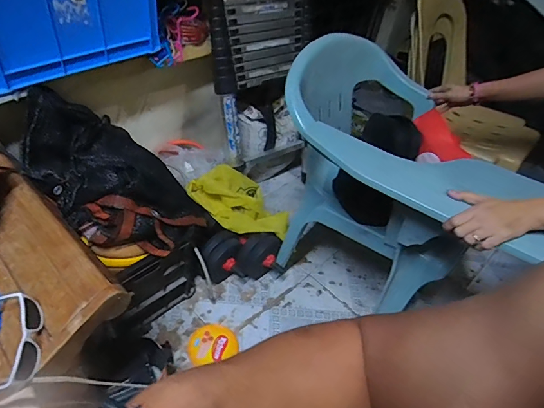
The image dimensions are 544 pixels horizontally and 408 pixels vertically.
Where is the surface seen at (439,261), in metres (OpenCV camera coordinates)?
(0.392, 0.136, 0.922)

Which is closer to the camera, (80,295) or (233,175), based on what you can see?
(80,295)

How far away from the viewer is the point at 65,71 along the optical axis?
900 millimetres

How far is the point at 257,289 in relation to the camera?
1278mm

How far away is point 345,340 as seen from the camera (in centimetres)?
33.5

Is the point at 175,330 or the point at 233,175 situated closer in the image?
the point at 175,330

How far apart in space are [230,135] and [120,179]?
21.22 inches

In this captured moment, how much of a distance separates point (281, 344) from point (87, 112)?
2.851 feet

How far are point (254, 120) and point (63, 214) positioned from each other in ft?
2.742

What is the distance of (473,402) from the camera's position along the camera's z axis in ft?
0.824

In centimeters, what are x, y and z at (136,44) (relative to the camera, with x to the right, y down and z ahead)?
(-36.9, -43.3, 99.1)

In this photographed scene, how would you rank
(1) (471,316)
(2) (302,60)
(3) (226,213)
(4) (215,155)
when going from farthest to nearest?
1. (4) (215,155)
2. (3) (226,213)
3. (2) (302,60)
4. (1) (471,316)

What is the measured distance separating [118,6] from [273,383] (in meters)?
0.957

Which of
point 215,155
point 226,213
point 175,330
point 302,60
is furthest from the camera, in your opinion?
point 215,155

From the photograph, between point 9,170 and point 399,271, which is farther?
point 399,271

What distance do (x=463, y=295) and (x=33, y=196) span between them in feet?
4.638

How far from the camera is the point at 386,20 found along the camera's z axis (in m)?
2.205

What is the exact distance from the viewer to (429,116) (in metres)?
1.037

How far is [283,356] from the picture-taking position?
296mm

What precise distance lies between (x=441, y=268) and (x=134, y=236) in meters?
0.753

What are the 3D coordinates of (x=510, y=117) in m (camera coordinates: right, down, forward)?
(0.829, -0.303, 1.388)

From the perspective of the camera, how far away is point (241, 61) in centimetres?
126.6

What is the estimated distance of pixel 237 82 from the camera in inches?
50.58
